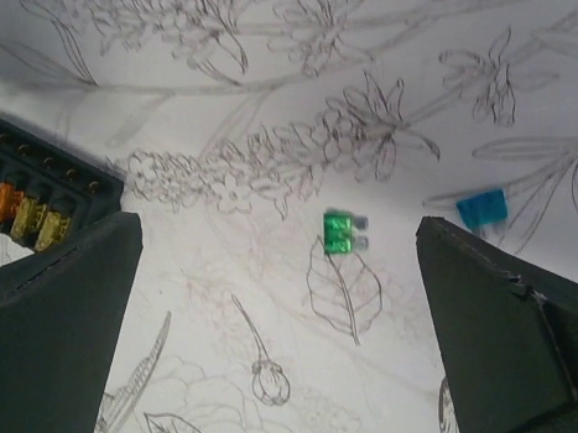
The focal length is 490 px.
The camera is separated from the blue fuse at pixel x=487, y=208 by twenty centimetres.
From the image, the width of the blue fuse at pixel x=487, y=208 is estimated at two centimetres.
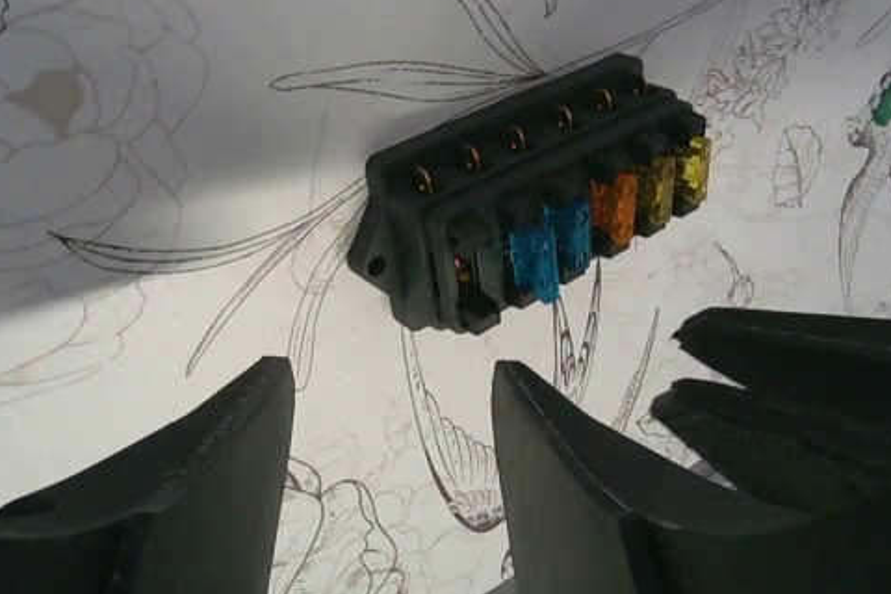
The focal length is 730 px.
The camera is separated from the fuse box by eighteen centimetres.
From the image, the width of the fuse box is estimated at five centimetres.
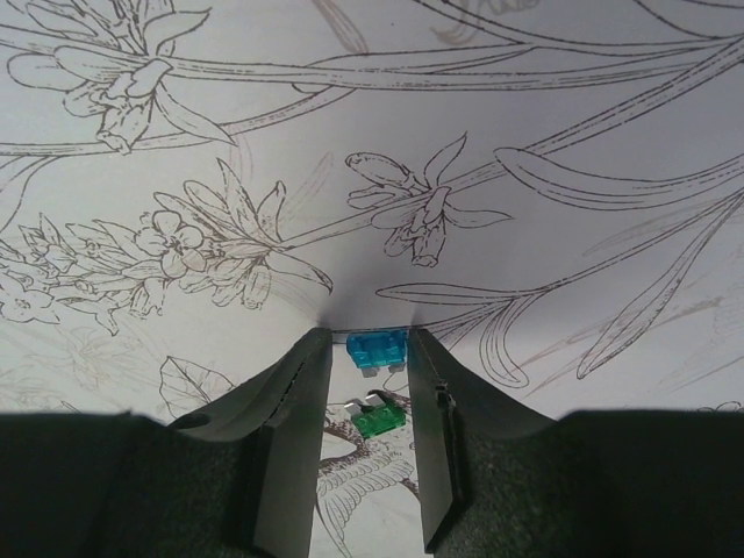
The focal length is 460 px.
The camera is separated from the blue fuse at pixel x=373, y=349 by fifteen centimetres.
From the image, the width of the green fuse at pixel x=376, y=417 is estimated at two centimetres.
